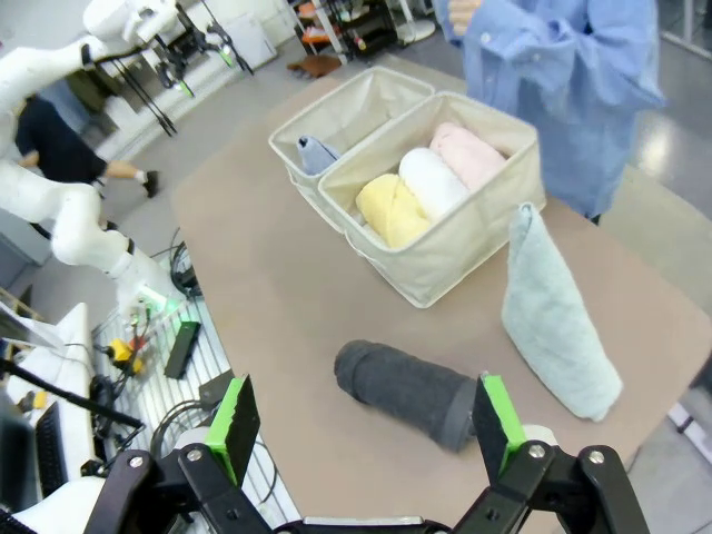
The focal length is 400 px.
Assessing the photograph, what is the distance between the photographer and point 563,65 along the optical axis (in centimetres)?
45.0

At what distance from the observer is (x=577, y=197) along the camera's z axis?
0.711m

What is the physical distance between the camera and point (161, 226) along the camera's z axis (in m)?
2.696

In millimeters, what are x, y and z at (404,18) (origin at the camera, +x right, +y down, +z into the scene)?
(400, -2162, 2904)

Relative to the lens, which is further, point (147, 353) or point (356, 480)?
point (147, 353)

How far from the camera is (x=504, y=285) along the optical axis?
1.825 ft

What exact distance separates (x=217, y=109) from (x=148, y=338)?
318.2 cm

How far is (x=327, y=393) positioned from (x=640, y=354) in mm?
438

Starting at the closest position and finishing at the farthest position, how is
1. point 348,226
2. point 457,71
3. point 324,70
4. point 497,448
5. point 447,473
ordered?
point 497,448, point 447,473, point 348,226, point 457,71, point 324,70

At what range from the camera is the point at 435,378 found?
0.447 meters

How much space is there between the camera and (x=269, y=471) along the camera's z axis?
2.246ft

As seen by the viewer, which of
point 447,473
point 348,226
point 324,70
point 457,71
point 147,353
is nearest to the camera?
point 447,473

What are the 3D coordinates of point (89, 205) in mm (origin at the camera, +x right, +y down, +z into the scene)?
(-638, -168, 808)

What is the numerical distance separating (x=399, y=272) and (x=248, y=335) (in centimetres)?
31.3

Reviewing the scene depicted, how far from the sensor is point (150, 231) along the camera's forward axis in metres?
2.716

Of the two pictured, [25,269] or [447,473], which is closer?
[447,473]

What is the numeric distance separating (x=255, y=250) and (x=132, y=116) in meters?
3.876

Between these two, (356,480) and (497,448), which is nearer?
(497,448)

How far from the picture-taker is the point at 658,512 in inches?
33.24

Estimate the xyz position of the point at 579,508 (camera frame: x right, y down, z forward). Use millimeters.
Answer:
(57, 60, 80)

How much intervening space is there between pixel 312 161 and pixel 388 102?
260 millimetres

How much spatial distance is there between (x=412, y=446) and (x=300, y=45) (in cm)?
420.5

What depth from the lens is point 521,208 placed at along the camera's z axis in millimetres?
369
